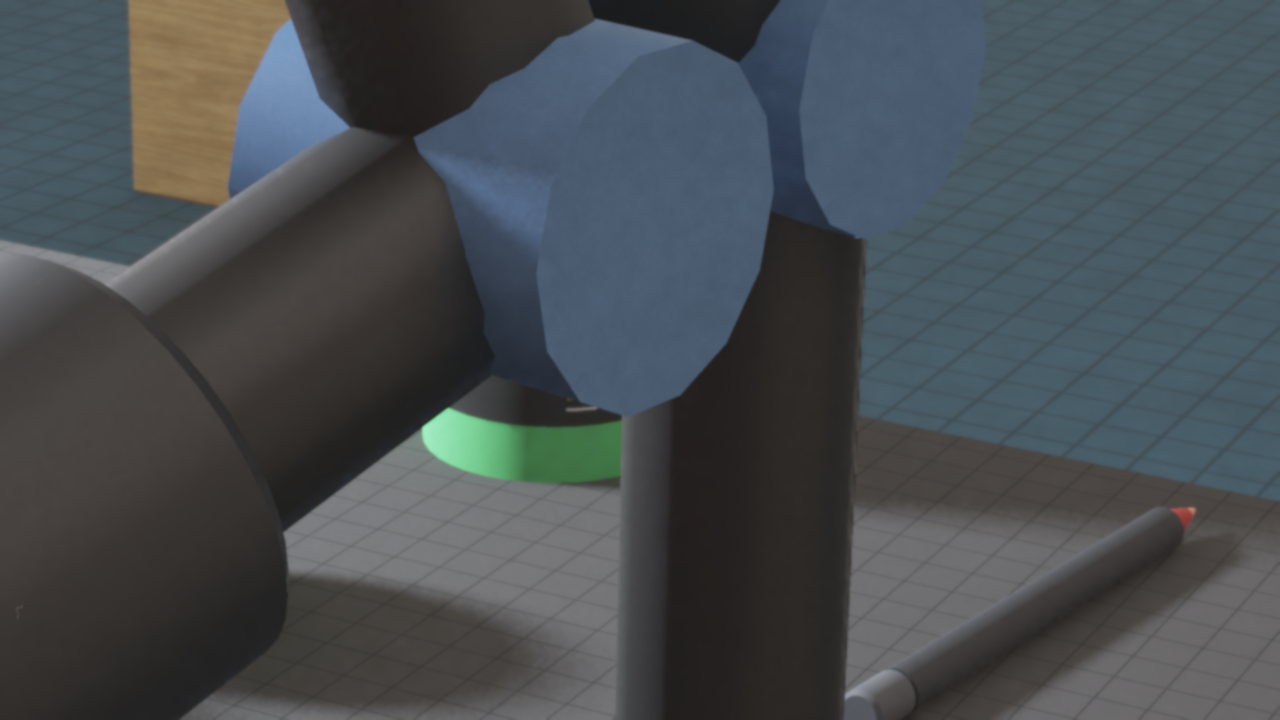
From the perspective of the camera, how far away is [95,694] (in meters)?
0.414

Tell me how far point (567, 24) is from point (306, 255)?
0.050 metres

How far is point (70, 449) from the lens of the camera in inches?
16.23

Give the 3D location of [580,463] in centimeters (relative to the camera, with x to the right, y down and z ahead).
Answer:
(-1.5, 2.6, 85.8)

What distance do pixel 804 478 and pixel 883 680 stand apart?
0.164 m

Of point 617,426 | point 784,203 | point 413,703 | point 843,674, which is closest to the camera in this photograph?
point 784,203

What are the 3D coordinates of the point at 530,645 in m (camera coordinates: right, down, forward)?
(-0.025, 0.064, 0.768)

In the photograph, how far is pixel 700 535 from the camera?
57.7 centimetres

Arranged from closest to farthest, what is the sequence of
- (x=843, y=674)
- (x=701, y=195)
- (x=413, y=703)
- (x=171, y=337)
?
(x=171, y=337)
(x=701, y=195)
(x=843, y=674)
(x=413, y=703)

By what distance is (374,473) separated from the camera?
86.2cm

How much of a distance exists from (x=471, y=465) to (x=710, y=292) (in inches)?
15.14

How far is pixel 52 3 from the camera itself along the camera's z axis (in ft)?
13.861

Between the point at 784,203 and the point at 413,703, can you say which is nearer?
the point at 784,203

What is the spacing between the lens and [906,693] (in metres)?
0.731

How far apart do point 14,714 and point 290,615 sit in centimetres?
37.6

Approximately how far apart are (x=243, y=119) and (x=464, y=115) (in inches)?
1.50

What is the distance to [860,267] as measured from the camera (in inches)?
22.59

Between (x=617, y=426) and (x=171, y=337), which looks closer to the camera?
(x=171, y=337)

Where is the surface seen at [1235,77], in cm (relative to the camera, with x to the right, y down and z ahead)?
(70.1, -33.3, 402.7)

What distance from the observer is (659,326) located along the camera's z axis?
0.477 meters

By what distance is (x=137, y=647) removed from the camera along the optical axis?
41.7cm

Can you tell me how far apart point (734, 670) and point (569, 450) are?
276mm
